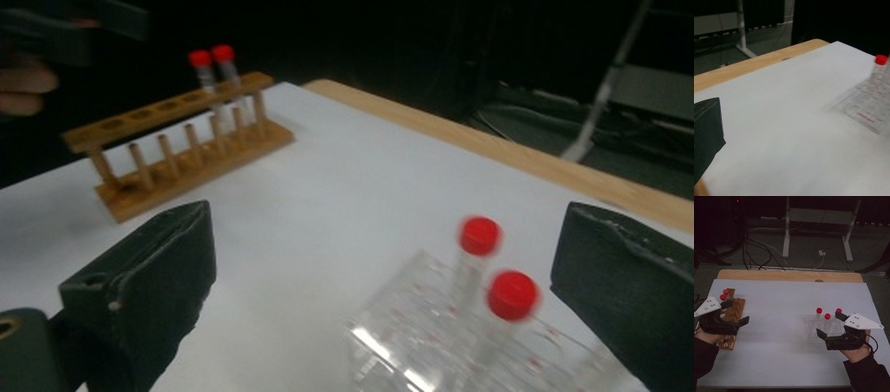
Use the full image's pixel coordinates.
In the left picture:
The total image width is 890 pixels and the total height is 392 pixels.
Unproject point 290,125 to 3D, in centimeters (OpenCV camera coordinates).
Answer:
(-8.5, -10.7, 54.1)

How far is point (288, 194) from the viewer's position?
411 mm

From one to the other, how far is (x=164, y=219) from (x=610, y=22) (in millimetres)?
2213

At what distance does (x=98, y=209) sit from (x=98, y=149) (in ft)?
0.236

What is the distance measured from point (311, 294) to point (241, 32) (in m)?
0.964

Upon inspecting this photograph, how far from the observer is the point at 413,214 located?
38.1 cm

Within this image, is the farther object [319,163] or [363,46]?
[363,46]

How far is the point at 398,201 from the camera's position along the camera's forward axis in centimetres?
39.9

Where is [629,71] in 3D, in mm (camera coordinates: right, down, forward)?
(1087, -480, 1357)

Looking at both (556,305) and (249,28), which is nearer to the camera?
(556,305)

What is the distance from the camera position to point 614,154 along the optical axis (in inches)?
61.58

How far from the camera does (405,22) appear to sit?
1.474 metres

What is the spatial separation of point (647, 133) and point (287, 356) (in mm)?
2033

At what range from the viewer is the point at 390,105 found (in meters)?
0.636

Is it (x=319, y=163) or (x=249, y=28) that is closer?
(x=319, y=163)

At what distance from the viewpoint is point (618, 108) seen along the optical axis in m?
1.768

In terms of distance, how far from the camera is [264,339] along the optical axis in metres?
0.273

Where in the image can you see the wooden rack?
(178, 142)
